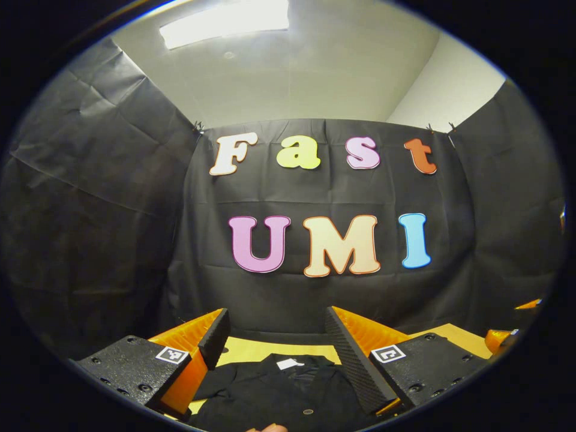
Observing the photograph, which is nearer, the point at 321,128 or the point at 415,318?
the point at 415,318

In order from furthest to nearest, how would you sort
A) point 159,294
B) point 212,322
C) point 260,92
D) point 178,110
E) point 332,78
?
point 260,92, point 332,78, point 178,110, point 159,294, point 212,322

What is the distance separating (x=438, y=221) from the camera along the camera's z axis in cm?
66.2

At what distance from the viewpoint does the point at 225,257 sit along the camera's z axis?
85.3 centimetres

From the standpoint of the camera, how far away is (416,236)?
2.255ft

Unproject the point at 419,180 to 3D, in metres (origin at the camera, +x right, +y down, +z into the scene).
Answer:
(0.632, -0.195, 0.742)

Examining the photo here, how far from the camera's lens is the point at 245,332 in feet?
2.379

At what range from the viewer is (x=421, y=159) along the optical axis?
0.757 metres

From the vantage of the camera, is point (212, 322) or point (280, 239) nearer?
point (212, 322)

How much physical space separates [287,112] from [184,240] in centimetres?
222.3

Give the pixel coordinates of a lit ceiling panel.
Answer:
[225, 17]

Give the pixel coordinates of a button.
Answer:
[307, 411]

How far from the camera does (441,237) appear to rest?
25.24 inches

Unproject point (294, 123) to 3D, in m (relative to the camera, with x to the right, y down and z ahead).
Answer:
(0.044, -0.631, 1.016)

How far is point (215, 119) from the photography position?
2.277 m

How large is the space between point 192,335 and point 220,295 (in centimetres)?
84.8

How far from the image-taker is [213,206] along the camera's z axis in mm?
957

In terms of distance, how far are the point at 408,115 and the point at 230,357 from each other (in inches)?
108.25

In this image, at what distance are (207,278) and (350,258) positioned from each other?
0.693 meters
